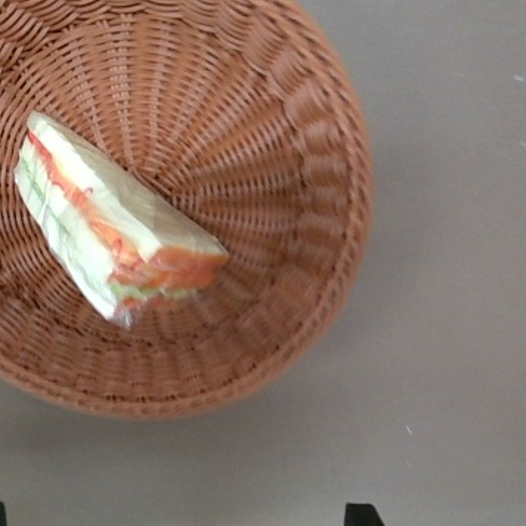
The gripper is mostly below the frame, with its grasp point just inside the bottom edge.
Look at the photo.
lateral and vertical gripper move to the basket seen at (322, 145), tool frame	7.5 centimeters right and 13.2 centimeters up
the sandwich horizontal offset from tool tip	4.3 centimeters left
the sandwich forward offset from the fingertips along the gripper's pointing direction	14.8 centimeters
